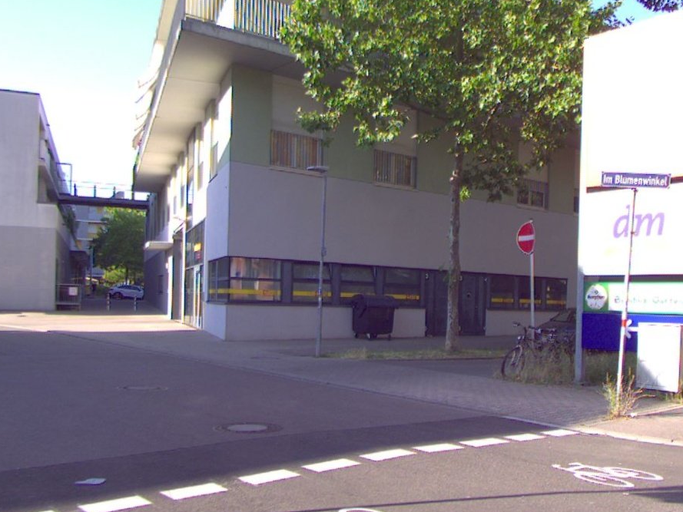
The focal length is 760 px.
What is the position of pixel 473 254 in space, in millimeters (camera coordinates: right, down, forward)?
(5055, -62, 29026)

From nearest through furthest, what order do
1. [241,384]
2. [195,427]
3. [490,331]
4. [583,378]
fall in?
1. [195,427]
2. [241,384]
3. [583,378]
4. [490,331]

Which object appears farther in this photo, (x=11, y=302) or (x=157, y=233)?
(x=157, y=233)

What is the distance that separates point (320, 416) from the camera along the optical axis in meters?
9.22

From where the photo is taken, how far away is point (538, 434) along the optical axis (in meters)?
8.42

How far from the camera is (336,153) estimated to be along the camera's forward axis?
25167mm

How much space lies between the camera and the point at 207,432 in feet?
26.5

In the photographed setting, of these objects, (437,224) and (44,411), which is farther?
(437,224)

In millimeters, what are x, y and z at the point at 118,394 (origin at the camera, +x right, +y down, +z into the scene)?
(-3140, 1894, 10775)

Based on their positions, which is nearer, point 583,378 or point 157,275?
point 583,378

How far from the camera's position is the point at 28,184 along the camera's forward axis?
141 feet

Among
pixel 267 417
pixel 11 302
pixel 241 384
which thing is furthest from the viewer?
pixel 11 302

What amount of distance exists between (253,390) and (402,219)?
15767 mm

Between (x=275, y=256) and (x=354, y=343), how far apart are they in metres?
3.67

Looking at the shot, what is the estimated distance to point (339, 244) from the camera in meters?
25.1

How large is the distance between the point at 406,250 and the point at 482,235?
13.2ft

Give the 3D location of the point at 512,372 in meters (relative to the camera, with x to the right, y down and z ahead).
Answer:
(3.19, 2.10, 14.03)

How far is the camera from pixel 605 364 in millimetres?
14406

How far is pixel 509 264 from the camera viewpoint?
3028 cm

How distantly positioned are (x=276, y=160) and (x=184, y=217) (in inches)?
456

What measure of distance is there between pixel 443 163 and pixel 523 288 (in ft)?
21.4

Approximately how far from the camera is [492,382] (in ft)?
43.0

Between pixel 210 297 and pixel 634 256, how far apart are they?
16.8 m
